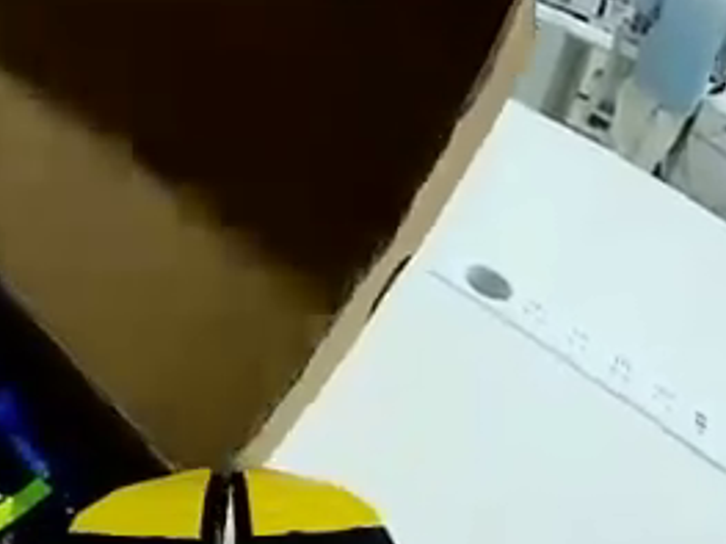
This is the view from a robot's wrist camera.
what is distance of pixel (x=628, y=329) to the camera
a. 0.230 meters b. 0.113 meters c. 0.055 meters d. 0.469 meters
d.
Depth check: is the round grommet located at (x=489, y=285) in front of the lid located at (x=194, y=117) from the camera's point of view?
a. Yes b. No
b.
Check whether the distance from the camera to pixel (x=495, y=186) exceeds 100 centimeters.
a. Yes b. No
b.
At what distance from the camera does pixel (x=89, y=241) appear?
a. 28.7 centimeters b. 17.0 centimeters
b.
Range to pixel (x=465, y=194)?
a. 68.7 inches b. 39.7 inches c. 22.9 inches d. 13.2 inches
c.
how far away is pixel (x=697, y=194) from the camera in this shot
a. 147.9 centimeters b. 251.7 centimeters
b.
